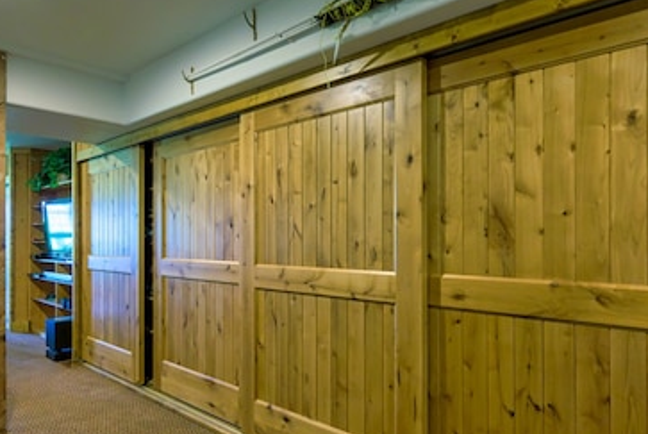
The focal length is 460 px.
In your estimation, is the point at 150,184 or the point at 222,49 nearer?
the point at 222,49

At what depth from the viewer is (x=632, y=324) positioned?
1464 mm

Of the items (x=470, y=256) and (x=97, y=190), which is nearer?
(x=470, y=256)

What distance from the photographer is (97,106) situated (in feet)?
12.2

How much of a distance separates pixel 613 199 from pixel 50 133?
423 cm

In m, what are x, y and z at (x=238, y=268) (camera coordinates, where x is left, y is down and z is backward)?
(0.54, 0.34, -3.00)

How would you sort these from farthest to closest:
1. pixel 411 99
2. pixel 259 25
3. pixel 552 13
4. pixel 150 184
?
pixel 150 184 → pixel 259 25 → pixel 411 99 → pixel 552 13

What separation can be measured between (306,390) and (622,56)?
6.89 ft

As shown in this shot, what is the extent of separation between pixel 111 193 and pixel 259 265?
2268mm

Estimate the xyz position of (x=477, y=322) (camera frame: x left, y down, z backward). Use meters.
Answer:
(-0.63, 0.43, -1.85)

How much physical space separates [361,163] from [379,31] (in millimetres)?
592

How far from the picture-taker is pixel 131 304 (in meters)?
4.03

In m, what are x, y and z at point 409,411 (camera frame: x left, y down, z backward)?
(-0.38, 0.87, -2.00)

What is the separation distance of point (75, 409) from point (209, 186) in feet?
6.24

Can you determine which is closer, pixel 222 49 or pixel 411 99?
pixel 411 99

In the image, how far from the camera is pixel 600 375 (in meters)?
1.53

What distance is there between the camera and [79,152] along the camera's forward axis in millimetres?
4825

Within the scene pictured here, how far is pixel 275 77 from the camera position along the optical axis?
2.65 m

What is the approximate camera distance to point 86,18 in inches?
110

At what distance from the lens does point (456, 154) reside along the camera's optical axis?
6.37 feet

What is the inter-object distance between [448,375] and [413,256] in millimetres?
533

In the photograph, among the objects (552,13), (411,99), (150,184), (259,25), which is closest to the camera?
(552,13)

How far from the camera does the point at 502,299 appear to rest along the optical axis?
69.5 inches
